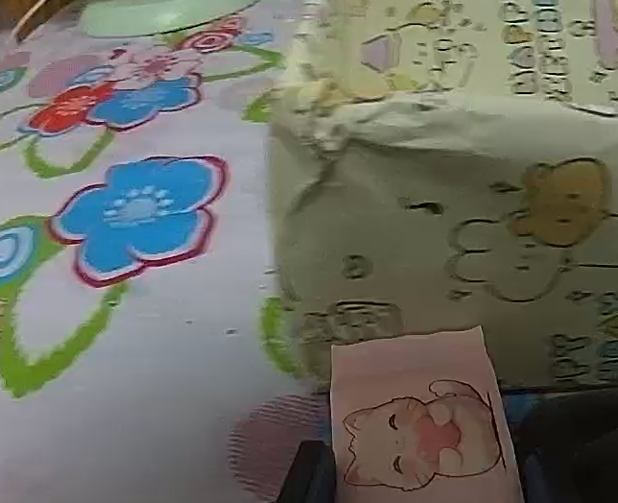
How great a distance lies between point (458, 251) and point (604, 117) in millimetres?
44

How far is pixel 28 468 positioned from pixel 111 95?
0.863ft

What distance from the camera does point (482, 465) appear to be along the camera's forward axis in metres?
0.107

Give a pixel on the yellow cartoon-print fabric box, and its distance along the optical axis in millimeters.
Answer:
[573, 231], 121 millimeters

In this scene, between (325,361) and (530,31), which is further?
(530,31)

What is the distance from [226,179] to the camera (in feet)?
0.898

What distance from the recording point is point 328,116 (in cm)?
11.0

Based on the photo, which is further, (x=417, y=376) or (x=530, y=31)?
(x=530, y=31)

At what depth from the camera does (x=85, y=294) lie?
22.1 centimetres

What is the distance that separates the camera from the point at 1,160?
313 millimetres

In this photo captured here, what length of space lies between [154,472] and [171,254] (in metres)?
0.096

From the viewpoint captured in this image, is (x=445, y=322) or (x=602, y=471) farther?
(x=445, y=322)

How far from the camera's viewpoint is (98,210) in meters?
0.263

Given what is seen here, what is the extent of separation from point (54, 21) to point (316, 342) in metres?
0.524

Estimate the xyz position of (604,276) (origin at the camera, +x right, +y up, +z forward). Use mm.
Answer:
(71, -5, 130)

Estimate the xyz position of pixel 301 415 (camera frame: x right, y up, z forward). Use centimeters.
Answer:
(-0.3, -4.9, 17.3)

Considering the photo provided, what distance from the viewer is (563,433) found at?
0.411 ft

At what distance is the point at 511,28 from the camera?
0.761 ft
